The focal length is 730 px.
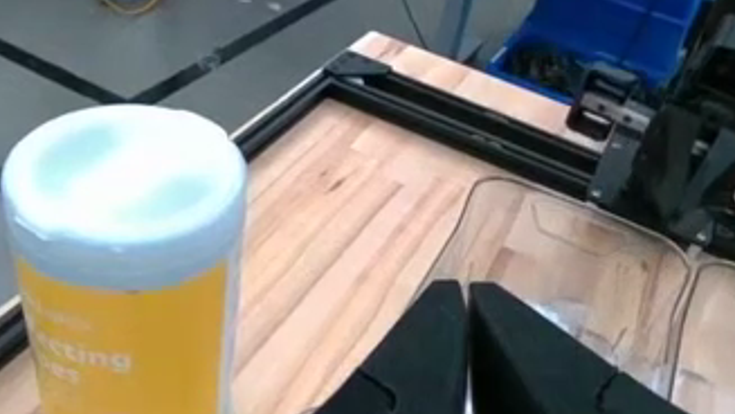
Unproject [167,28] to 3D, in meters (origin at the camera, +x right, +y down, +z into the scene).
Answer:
(-0.722, -0.649, 2.658)

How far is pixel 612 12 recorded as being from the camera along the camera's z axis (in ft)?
7.872

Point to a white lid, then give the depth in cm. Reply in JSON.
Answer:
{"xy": [124, 187], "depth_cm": 32.4}

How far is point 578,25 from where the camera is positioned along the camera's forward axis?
2.453 meters

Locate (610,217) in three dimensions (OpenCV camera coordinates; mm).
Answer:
(246, 10, 726)

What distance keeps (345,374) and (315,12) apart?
260.7 cm

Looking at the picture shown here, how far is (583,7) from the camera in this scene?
241.6 cm

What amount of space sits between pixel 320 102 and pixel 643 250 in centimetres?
37.3

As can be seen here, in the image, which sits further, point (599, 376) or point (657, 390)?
point (657, 390)

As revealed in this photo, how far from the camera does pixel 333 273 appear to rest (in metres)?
0.606

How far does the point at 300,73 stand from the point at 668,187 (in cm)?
218.4

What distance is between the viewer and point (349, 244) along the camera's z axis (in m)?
0.637

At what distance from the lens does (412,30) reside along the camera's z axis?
2974mm

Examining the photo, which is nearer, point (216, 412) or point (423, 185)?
point (216, 412)

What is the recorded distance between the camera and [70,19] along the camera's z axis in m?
2.572

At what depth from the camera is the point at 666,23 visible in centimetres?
238.1

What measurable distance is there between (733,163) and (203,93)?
208.1 centimetres

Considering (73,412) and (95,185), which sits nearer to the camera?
(95,185)
